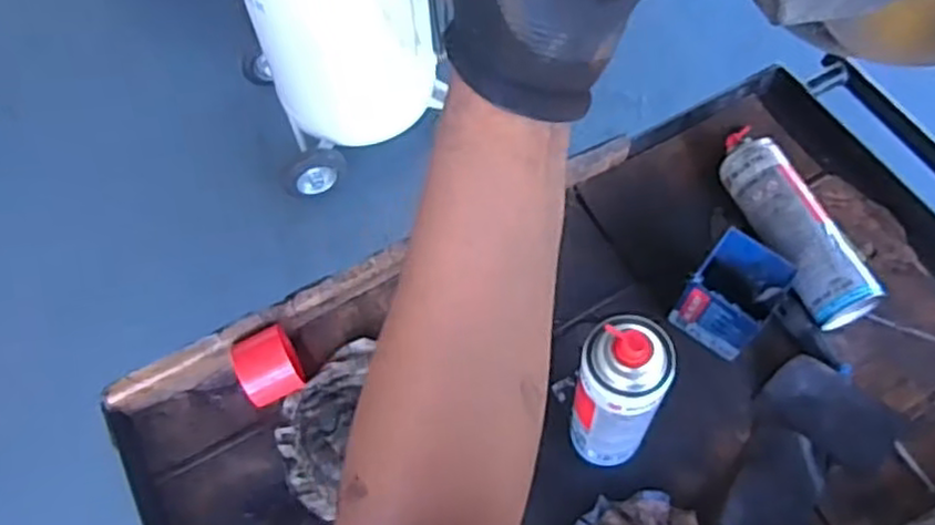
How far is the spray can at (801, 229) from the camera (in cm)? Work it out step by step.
Opposite edges: (728, 136), (858, 319)
Real span ≈ 22.9 cm
Span in pixels = √((858 − 728)² + (319 − 136)²) = 224 px
Focal length ≈ 750 px
Distance from the camera = focal length × real span / span in pixels = 750 × 22.9 / 224 = 76.7 cm
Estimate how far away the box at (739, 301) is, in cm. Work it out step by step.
Opposite edges: (765, 245), (697, 342)
Real span ≈ 11.2 cm
Span in pixels = √((765 − 697)² + (342 − 245)²) = 118 px
Distance from the camera = focal length × real span / span in pixels = 750 × 11.2 / 118 = 71.2 cm
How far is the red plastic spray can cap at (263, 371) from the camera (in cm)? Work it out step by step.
Opposite edges: (251, 335), (283, 398)
Real span ≈ 6.8 cm
Span in pixels = √((283 − 251)² + (398 − 335)²) = 71 px
Distance from the camera = focal length × real span / span in pixels = 750 × 6.8 / 71 = 71.8 cm
